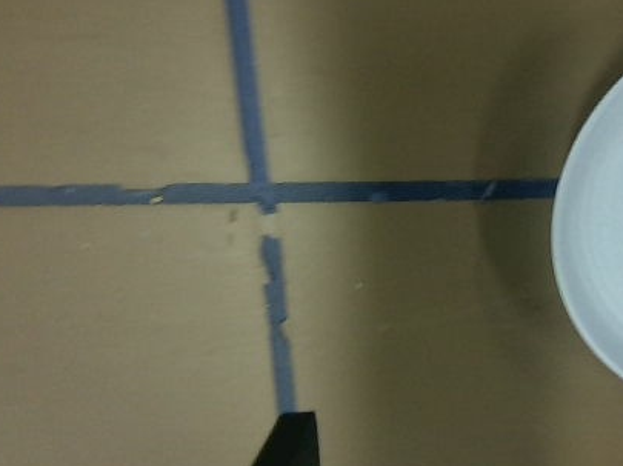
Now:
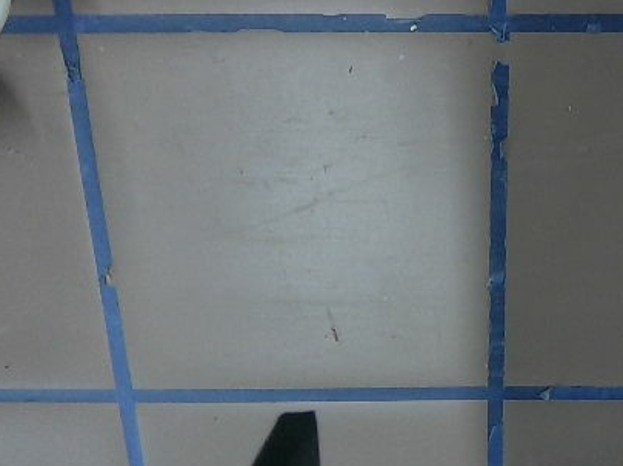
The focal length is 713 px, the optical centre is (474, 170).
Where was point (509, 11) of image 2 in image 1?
[275, 179]
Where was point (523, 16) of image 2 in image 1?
[292, 184]
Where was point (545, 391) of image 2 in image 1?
out of view
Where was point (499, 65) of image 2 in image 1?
[268, 240]
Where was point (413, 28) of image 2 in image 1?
[156, 200]
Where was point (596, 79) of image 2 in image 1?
[386, 253]
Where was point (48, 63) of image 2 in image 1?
out of view
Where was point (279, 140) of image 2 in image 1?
[2, 331]
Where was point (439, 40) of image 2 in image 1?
[190, 214]
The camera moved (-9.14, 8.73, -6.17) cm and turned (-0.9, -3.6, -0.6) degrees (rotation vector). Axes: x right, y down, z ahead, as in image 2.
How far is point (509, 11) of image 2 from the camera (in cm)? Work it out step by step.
In image 1: (275, 179)
Lens distortion: small
Corrected for the turn = (275, 179) rotated by (0.9, 3.6, 0.6) degrees = (323, 166)
Parallax in x = 323 - 509 = -186 px
Pixels from centre = 323 - 474 = -151 px
Depth = (focal length * move right - pixels from centre * move ahead) / parallax = (713 * (-9.14) - (-151) * (-6.17)) / (-186) = (-6516.82 - 931.67) / (-186) = -7448.49 / (-186) = 40.0 cm
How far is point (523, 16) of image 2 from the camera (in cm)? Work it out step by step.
In image 1: (292, 184)
Lens distortion: small
Corrected for the turn = (292, 184) rotated by (0.9, 3.6, 0.6) degrees = (339, 171)
Parallax in x = 339 - 523 = -184 px
Pixels from centre = 339 - 474 = -135 px
Depth = (focal length * move right - pixels from centre * move ahead) / parallax = (713 * (-9.14) - (-135) * (-6.17)) / (-184) = (-6516.82 - 832.95) / (-184) = -7349.77 / (-184) = 39.9 cm
